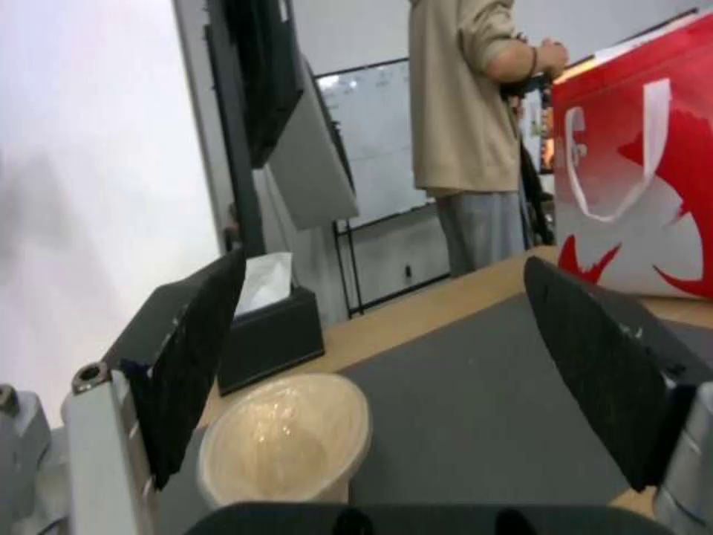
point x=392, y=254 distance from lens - 336.1cm
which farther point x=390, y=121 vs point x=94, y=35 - point x=390, y=121
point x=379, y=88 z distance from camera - 293.2cm
